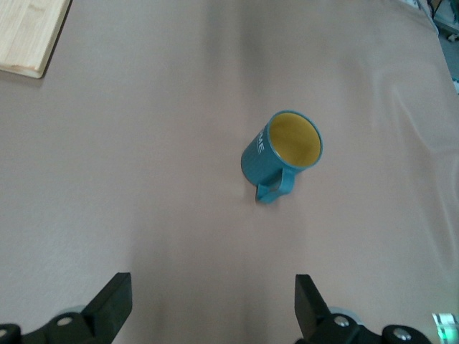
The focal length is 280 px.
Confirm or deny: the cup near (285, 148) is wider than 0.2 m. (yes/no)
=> No
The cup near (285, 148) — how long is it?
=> About 12 cm
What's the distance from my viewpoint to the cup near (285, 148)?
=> About 41 cm
